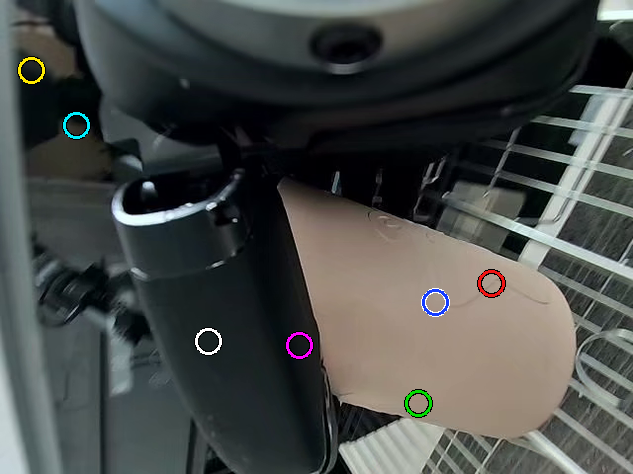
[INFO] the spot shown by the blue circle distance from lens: 9.2 centimeters
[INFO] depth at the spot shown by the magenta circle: 6.9 centimeters
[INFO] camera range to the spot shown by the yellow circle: 14.1 centimeters
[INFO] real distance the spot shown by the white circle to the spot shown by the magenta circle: 2.0 centimeters
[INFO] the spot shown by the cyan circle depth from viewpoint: 16.1 centimeters
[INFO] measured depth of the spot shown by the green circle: 9.9 centimeters
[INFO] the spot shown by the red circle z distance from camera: 9.8 centimeters
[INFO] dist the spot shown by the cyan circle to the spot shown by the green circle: 21.1 centimeters
